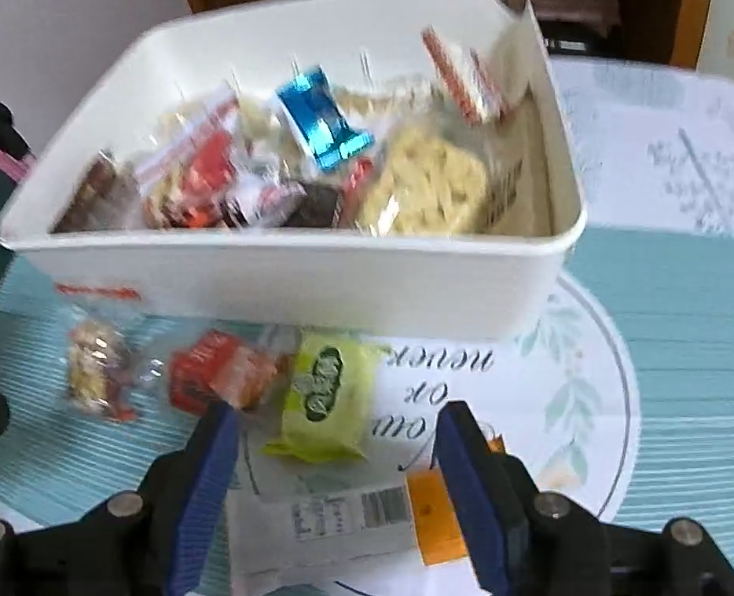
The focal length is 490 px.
Q: Between the green packet at 328,398 and the red packet at 218,374, how far is it?
A: The distance is about 52mm.
Q: Give the 3D distance separating the spot at 228,96 and the white-and-orange packet at 343,520.
A: It's about 210mm.
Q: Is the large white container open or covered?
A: The white container is open at the top.
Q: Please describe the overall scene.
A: A white container holding assorted wrapped items stands on a table with a teal and white patterned covering. Several more packets lie on the table in front of it, including a green one and a white one with an orange end. Two dark gripper fingers extend into view from the bottom of the photo.
Q: Distance of the green packet at 328,398 from the lens?
A: That's 217mm.
Q: I want to know how far the white-and-orange packet at 343,520 is from the camera.
A: Looks like 183mm.
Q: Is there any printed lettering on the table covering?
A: Yes, there is.
